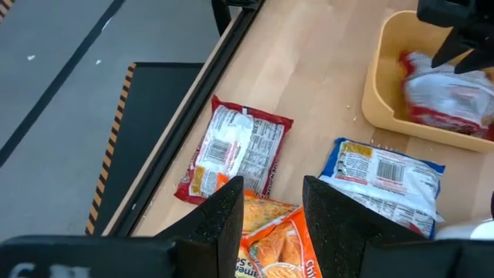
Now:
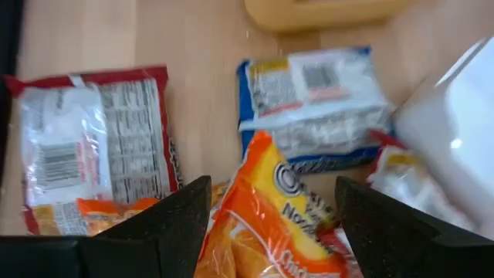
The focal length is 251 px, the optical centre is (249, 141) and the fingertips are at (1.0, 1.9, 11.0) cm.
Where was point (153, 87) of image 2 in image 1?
[281, 131]
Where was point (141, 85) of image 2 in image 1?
[275, 127]
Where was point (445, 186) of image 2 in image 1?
out of view
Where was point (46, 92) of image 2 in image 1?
[228, 111]
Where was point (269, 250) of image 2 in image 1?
[302, 254]
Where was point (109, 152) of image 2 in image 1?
[243, 156]
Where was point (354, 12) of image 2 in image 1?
[440, 138]
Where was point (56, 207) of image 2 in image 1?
[206, 171]
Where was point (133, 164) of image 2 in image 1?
[250, 168]
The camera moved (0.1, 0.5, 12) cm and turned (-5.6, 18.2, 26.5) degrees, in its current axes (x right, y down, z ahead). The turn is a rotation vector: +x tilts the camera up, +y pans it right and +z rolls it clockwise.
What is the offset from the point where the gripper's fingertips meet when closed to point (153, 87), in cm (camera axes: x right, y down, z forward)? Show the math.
In image 1: (281, 131)
Lens distortion: small
With the camera's turn undone = (281, 131) rotated by (5.6, -18.2, -26.5) degrees = (189, 112)
Disparity in x = 189 - 153 = 36 px
Pixels from centre = 189 - 249 = -60 px
Depth = (focal length × move right - pixels from centre × move ahead) / disparity = (251 × 0.1 - (-60) × 12) / 36 = (25.1 - (-720)) / 36 = 745.1 / 36 = 20.7 cm
Right of the camera = (x - centre x) × depth / focal length = (153 - 249) × 20.7 / 251 = -7.9 cm
Down from the camera = (y - centre y) × depth / focal length = (87 - 141) × 20.7 / 251 = -4.5 cm
Offset = (right, down, depth) - fingertips = (-7.9, -4.5, 20.7) - (1.0, 1.9, 11.0) = (-8.9, -6.4, 9.7) cm
Between the fingers? no
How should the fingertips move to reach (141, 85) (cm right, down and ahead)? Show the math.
In image 1: (275, 127)
Lens distortion: small
With the camera's turn undone = (275, 127) rotated by (5.6, -18.2, -26.5) degrees = (182, 110)
Disparity in x = 182 - 141 = 41 px
Pixels from centre = 182 - 249 = -67 px
Depth = (focal length × move right - pixels from centre × move ahead) / disparity = (251 × 0.1 - (-67) × 12) / 41 = (25.1 - (-804)) / 41 = 829.1 / 41 = 20.2 cm
Right of the camera = (x - centre x) × depth / focal length = (141 - 249) × 20.2 / 251 = -8.7 cm
Down from the camera = (y - centre y) × depth / focal length = (85 - 141) × 20.2 / 251 = -4.5 cm
Offset = (right, down, depth) - fingertips = (-8.7, -4.5, 20.2) - (1.0, 1.9, 11.0) = (-9.7, -6.4, 9.2) cm
Between the fingers? no
